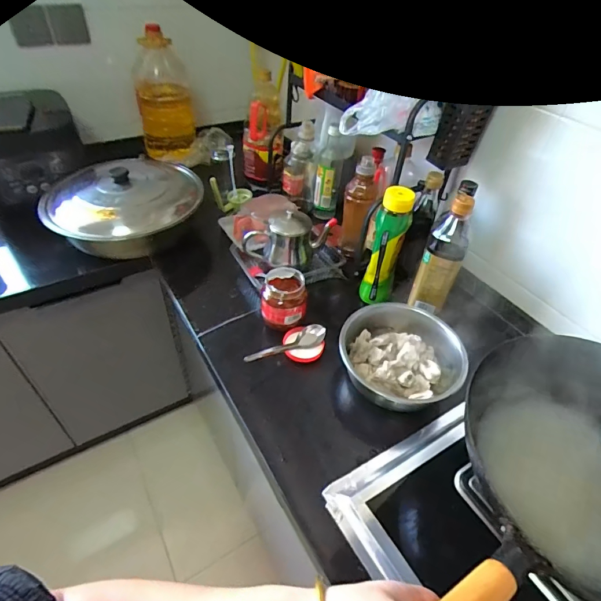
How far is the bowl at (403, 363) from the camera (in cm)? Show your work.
Opposite edges: (340, 357), (467, 357)
Physical size parallel to the image plane ≈ 21.8 cm
Size in pixels = 467 - 340 = 127 px
Focal length ≈ 390 px
Depth = focal length · physical size / size in pixels = 390 · 21.8 / 127 = 66.9 cm
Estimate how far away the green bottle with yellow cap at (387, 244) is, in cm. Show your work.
Opposite edges: (400, 185), (374, 303)
Physical size parallel to the image plane ≈ 23.3 cm
Size in pixels = √((400 - 374)² + (303 - 185)²) = 121 px
Depth = focal length · physical size / size in pixels = 390 · 23.3 / 121 = 75.1 cm
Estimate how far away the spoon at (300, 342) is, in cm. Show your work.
Opposite edges: (245, 362), (320, 324)
Physical size parallel to the image plane ≈ 14.9 cm
Size in pixels = √((320 - 245)² + (362 - 324)²) = 84 px
Depth = focal length · physical size / size in pixels = 390 · 14.9 / 84 = 69.2 cm
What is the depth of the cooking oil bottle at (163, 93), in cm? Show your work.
Opposite edges: (150, 23), (176, 161)
Physical size parallel to the image plane ≈ 41.5 cm
Size in pixels = √((176 - 150)² + (161 - 23)²) = 140 px
Depth = focal length · physical size / size in pixels = 390 · 41.5 / 140 = 115.6 cm
